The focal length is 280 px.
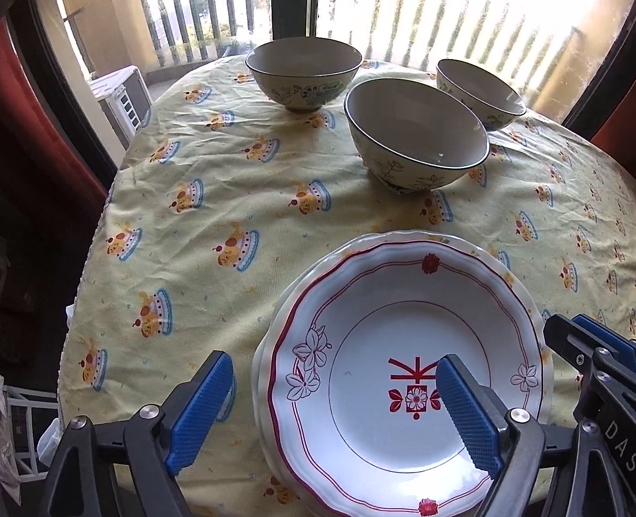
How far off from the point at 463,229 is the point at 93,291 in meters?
0.341

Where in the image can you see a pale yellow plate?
(265, 347)

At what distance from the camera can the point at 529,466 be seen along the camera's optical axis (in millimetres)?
42

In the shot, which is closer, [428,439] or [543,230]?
[428,439]

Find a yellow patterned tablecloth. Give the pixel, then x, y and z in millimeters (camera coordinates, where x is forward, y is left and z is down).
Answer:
[219,186], at (246, 92, -67)

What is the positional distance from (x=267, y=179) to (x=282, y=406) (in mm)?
194

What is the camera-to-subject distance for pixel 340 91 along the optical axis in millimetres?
260

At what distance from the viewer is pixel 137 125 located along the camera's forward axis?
1.113 meters

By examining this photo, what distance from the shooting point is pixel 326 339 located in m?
0.153

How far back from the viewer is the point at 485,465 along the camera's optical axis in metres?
0.058

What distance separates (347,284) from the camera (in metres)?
0.157

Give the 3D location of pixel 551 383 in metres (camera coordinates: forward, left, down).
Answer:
(0.138, -0.170, 0.088)

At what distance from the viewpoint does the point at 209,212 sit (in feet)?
0.769

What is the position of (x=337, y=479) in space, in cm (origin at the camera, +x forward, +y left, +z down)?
(11.3, -0.9, 11.4)

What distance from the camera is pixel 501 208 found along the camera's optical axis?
251 millimetres

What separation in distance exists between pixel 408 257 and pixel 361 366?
72mm

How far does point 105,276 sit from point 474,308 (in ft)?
0.978

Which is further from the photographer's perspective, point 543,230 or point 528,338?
point 543,230

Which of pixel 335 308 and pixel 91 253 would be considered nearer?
pixel 335 308
